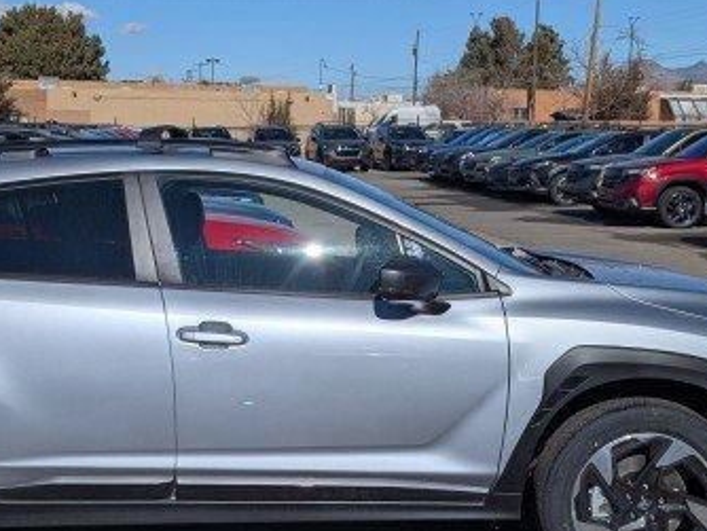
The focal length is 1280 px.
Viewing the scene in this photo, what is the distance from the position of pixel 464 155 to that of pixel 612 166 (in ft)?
36.6

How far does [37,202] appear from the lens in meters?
4.77

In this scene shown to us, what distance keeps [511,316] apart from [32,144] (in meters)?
2.09

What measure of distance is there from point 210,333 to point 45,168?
0.93m

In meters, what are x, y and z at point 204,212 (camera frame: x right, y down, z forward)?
(-0.57, -0.20, 4.88)

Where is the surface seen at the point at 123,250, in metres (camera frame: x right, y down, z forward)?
(-0.85, -0.06, 4.73)

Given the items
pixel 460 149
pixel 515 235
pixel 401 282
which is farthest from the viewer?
pixel 460 149

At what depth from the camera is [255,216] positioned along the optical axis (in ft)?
16.1

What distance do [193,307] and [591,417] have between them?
1516mm

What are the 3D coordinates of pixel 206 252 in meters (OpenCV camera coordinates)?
(-0.55, -0.05, 4.77)

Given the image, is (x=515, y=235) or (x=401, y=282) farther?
(x=515, y=235)

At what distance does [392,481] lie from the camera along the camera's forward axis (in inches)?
185

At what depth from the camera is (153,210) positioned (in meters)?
4.80

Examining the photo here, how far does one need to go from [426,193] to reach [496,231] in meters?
11.7

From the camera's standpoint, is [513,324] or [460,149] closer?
[513,324]

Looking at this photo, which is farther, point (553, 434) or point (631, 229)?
point (631, 229)

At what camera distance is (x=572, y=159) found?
93.7ft

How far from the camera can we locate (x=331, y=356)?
462cm

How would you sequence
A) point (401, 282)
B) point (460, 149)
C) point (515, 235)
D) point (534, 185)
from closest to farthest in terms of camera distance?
point (401, 282)
point (515, 235)
point (534, 185)
point (460, 149)

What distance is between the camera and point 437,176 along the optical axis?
3742cm

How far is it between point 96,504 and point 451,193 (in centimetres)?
2846

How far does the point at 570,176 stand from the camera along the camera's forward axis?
88.5 feet

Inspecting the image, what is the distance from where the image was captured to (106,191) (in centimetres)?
479
